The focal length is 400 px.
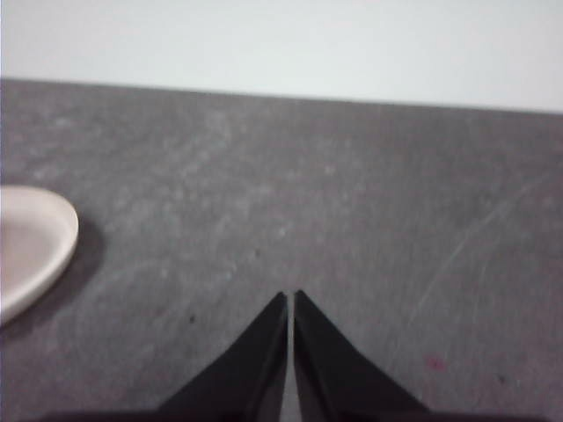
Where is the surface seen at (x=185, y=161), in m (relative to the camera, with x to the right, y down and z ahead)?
(-0.127, -0.060, 0.487)

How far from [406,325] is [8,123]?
2.048 feet

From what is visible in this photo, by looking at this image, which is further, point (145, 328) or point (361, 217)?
point (361, 217)

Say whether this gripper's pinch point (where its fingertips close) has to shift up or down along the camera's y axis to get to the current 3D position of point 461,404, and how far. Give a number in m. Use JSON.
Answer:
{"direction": "down", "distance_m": 0.080}

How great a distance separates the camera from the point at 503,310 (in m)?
0.283

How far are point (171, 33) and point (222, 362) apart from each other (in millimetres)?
735

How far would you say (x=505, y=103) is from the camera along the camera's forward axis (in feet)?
2.178

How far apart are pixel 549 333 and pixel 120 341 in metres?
0.283

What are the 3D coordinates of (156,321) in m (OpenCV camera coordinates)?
(-0.089, 0.075, 0.268)

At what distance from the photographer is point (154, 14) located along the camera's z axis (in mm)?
691

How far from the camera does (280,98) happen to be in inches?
27.82

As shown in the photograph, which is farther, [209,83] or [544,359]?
[209,83]

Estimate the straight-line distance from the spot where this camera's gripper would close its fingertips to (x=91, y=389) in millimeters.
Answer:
168

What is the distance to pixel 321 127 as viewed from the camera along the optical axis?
0.590 m

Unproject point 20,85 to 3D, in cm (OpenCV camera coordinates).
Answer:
(-50.8, -23.6, 75.4)

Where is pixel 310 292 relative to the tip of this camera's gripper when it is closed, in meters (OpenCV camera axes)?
(0.016, 0.032, 0.172)

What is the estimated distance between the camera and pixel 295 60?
2.259ft

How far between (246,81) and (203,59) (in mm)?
85

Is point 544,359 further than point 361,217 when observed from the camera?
No

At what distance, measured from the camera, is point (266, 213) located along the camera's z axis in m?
0.388

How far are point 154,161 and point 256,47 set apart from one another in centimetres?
32.0

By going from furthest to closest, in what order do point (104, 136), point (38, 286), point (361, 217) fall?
point (104, 136) → point (361, 217) → point (38, 286)

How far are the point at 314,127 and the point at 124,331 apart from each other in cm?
40.9

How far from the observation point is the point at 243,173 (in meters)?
0.461

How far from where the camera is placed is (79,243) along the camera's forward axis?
341 mm

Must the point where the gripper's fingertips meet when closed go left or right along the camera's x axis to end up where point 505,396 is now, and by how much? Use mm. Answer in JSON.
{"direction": "right", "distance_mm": 123}

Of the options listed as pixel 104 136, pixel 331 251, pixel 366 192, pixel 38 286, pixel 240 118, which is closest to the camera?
pixel 38 286
